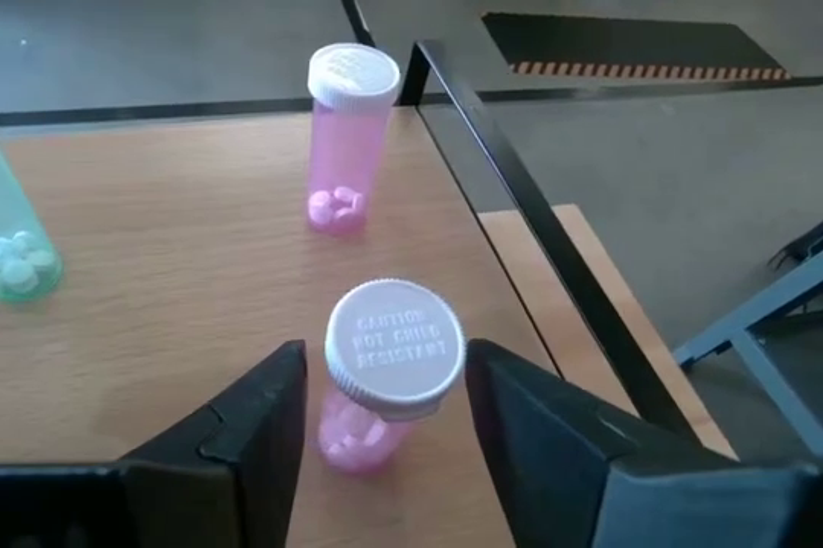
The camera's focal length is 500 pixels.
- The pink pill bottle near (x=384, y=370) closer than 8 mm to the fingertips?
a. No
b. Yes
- a. No
